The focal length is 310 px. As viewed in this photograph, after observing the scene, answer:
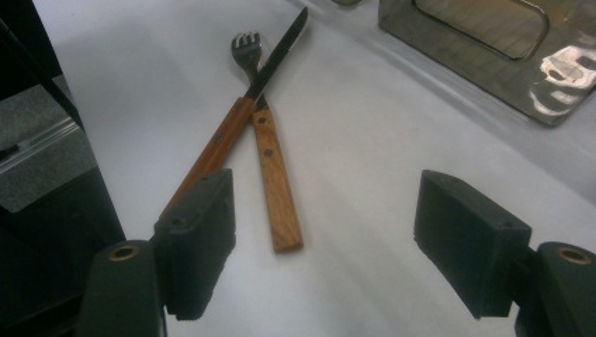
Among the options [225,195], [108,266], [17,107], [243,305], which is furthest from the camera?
[17,107]

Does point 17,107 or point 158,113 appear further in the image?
point 17,107

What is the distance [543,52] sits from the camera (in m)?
0.158

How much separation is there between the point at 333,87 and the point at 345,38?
55 mm

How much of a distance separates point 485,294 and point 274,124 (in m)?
0.167

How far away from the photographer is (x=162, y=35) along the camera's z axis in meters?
0.286

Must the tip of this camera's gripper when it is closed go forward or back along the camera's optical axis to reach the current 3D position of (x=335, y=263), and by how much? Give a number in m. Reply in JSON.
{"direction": "forward", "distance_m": 0.050}

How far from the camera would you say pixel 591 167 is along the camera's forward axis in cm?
17.0

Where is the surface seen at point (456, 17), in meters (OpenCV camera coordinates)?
(0.098, -0.093, 0.187)

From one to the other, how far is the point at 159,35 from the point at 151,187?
0.165 metres

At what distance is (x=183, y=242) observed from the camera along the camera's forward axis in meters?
0.066

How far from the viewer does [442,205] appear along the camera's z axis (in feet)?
0.284

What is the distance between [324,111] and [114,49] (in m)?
0.215

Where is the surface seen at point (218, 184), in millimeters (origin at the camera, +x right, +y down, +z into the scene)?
(-23, 5, 89)

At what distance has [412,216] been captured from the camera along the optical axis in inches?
6.67

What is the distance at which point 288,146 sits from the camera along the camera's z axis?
204 mm

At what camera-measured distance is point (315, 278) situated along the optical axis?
160 millimetres

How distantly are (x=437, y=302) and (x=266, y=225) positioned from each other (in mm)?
97

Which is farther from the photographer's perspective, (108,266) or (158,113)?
(158,113)

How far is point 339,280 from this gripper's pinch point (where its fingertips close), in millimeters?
70

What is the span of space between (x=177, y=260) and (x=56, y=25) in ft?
1.240

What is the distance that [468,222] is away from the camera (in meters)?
0.076

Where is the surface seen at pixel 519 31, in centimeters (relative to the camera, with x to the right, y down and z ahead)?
(11.8, -7.3, 16.1)

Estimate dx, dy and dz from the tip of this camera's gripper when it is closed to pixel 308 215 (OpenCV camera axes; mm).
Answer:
(-2, 21, 66)

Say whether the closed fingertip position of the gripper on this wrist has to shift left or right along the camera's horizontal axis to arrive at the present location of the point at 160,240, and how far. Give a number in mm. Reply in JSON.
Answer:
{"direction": "left", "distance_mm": 39}

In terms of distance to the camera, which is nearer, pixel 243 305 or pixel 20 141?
pixel 243 305

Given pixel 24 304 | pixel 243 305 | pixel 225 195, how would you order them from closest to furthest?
pixel 225 195 → pixel 243 305 → pixel 24 304
